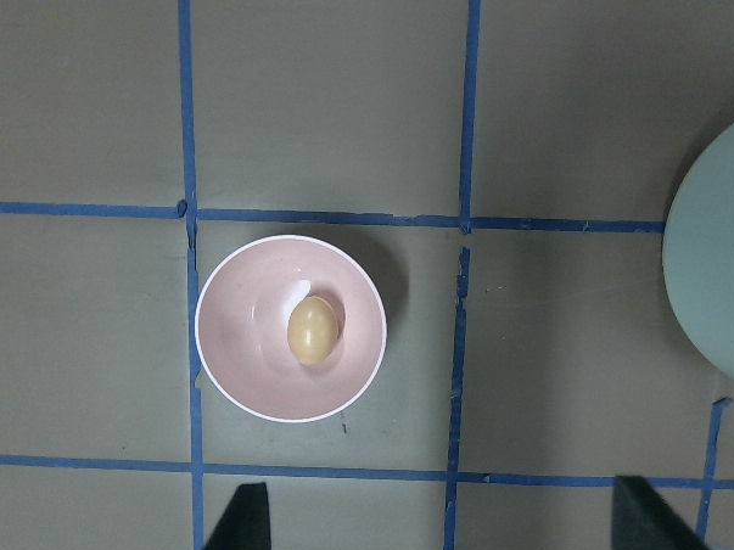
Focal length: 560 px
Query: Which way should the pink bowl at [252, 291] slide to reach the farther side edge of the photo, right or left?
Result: right
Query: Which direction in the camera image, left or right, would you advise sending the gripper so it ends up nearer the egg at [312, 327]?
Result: left
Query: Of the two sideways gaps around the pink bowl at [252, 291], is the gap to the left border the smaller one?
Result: yes
